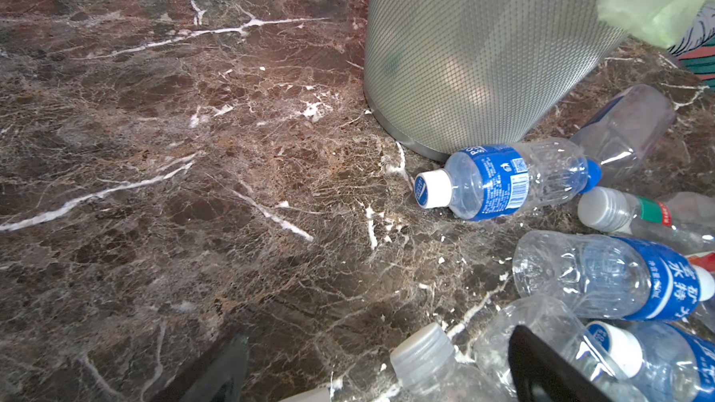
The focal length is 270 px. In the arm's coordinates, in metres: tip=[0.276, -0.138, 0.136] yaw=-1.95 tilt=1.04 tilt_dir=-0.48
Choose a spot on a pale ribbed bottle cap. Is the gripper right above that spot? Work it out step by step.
Pale ribbed bottle cap: pixel (419, 354)
Where the gripper would land: (343, 357)
Gap right in the picture: about 0.041 m
Gap up in the picture: about 0.000 m
Picture right, in the arm's axes = (cos(yaw), sin(yaw)) = (cos(-1.95), sin(-1.95)) = (-0.370, -0.929)
Picture up, in the arm's axes = (-sin(yaw), cos(yaw)) = (0.929, -0.370)
Move = gap right * picture right + gap up * picture up = 0.041 * (-0.370, -0.929) + 0.000 * (0.929, -0.370) = (-0.015, -0.038) m
New position = tip + move = (0.276, -0.138) + (-0.015, -0.038) = (0.261, -0.176) m
Length of the move = sqrt((-0.015)^2 + (-0.038)^2) = 0.041 m
Lined up (within 0.02 m)? 0.041 >= 0.02, so no
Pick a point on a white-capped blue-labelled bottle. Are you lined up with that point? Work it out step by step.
White-capped blue-labelled bottle: pixel (490, 179)
Where the gripper would land: (343, 357)
Gap right in the picture: about 0.108 m
Gap up in the picture: about 0.116 m
Picture right, in the arm's axes = (cos(yaw), sin(yaw)) = (cos(-1.95), sin(-1.95)) = (-0.370, -0.929)
Picture up, in the arm's axes = (-sin(yaw), cos(yaw)) = (0.929, -0.370)
Move = gap right * picture right + gap up * picture up = 0.108 * (-0.370, -0.929) + 0.116 * (0.929, -0.370) = (0.068, -0.143) m
New position = tip + move = (0.276, -0.138) + (0.068, -0.143) = (0.344, -0.281) m
Length of the move = sqrt(0.068^2 + (-0.143)^2) = 0.158 m
Lined up (within 0.02 m)? 0.158 >= 0.02, so no
